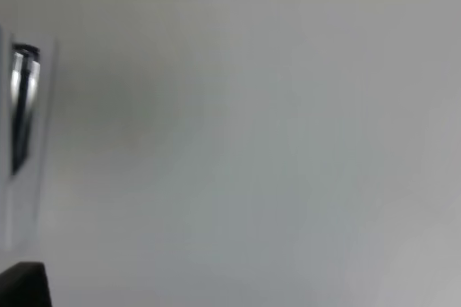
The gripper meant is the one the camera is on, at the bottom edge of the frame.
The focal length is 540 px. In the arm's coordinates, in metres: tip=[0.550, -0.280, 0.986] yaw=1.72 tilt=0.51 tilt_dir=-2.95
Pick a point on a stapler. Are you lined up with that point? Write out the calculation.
Stapler: at (15, 139)
Going straight down, the gripper lands at: (271, 249)
Offset right in the picture ≈ -0.142 m
Offset up in the picture ≈ 0.063 m
Picture right, in the arm's axes = (cos(yaw), sin(yaw)) = (cos(1.72), sin(1.72)) = (-0.149, 0.989)
Picture up, in the arm's axes = (-sin(yaw), cos(yaw)) = (-0.989, -0.149)
Move = offset right × picture right + offset up × picture up = -0.142 × (-0.149, 0.989) + 0.063 × (-0.989, -0.149) = (-0.041, -0.150) m
New position = tip + move = (0.550, -0.280) + (-0.041, -0.150) = (0.509, -0.430) m
Length of the move = √((-0.041)² + (-0.150)²) = 0.156 m
Lined up (within 0.02 m)? 0.156 ≥ 0.02, so no
